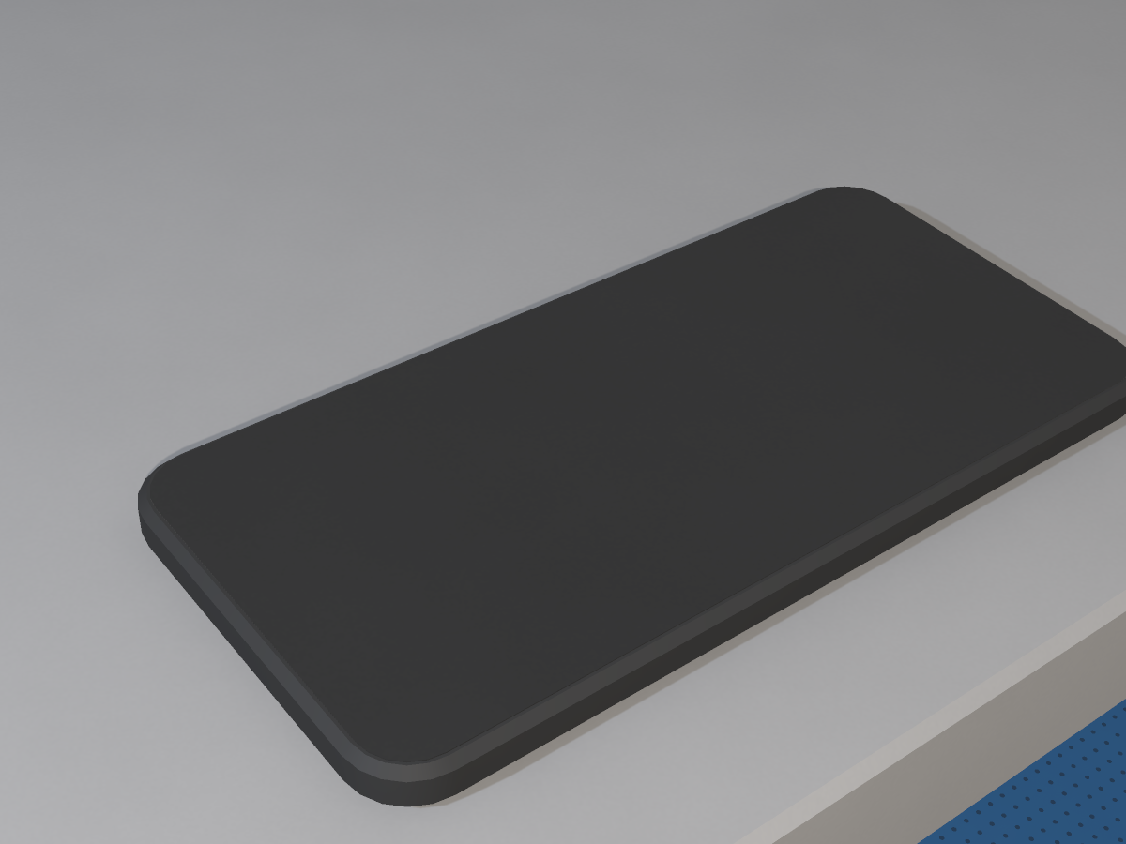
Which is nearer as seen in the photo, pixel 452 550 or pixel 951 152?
pixel 452 550

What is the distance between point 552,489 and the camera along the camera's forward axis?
10.56 inches

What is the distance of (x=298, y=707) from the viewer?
0.773 feet

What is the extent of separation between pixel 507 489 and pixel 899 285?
0.090m

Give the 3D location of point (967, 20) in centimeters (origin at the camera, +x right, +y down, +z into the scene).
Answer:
(9.6, -9.5, 41.5)

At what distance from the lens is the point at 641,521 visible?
10.37 inches

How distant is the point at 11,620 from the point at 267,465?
1.72 inches

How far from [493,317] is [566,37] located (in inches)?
4.33

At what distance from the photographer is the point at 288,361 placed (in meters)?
0.304

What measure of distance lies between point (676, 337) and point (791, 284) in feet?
0.089

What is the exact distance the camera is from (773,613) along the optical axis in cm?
25.8

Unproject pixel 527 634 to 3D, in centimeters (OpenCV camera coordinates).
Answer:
(-0.5, 3.0, 24.5)

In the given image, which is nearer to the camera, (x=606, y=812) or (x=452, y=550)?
(x=606, y=812)

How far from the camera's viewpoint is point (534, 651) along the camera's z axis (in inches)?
9.53

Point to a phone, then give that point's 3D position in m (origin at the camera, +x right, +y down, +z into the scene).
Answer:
(616,482), at (0.008, 0.009, 0.270)

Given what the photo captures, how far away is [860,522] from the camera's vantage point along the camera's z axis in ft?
0.869

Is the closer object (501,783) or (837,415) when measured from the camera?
(501,783)

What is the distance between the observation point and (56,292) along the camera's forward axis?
1.042ft
